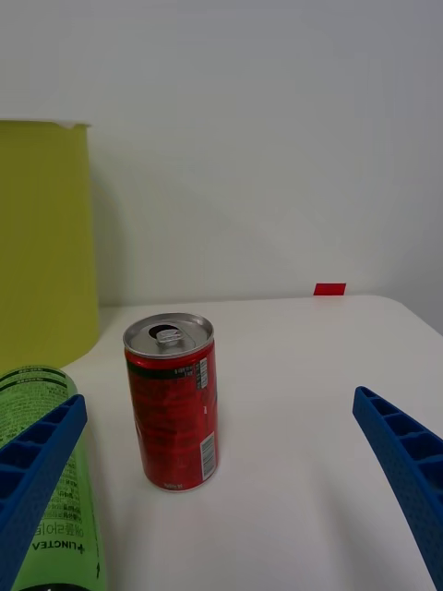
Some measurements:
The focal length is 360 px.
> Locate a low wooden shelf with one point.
I can't spot any low wooden shelf.
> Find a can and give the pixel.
(172,403)
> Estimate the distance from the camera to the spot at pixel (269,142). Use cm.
Roughly 43.3 centimeters.
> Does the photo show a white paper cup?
No.
